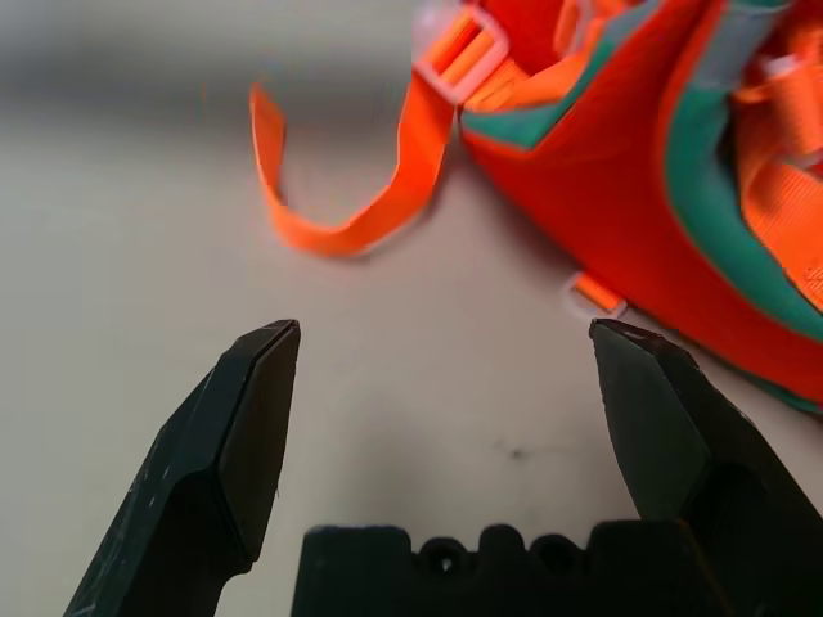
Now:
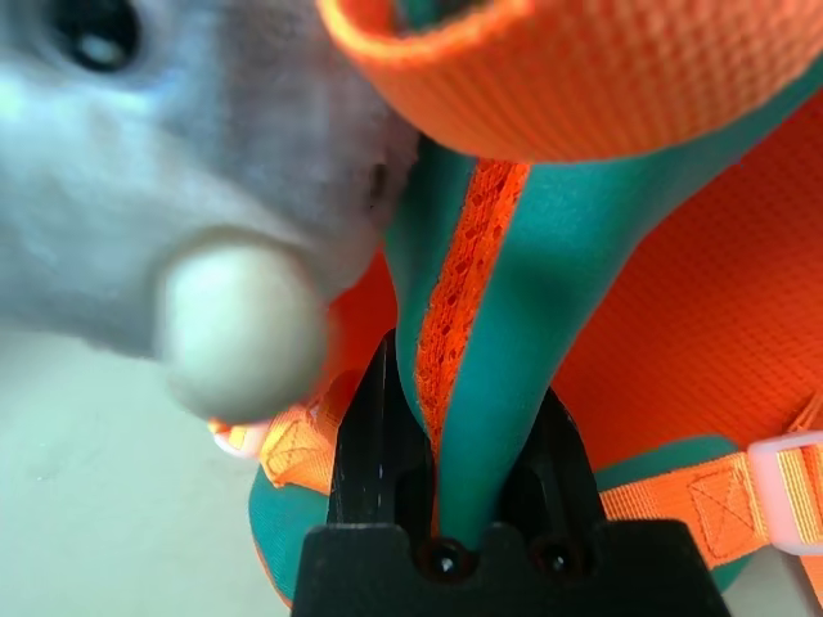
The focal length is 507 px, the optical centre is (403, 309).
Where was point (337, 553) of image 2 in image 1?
on the gripper
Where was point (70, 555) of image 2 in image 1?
out of view
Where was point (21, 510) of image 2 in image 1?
out of view
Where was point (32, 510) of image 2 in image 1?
out of view
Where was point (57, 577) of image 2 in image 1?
out of view
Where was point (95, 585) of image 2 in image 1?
out of view
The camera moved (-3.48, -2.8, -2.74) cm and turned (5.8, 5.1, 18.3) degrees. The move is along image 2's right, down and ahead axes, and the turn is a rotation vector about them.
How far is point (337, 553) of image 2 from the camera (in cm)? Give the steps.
Match in image 1: it moves with the camera, so can't triangulate
Estimated depth ≈ 6.2 cm
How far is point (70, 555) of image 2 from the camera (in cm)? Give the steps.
Match in image 1: out of view, so can't triangulate
Estimated depth ≈ 20.2 cm
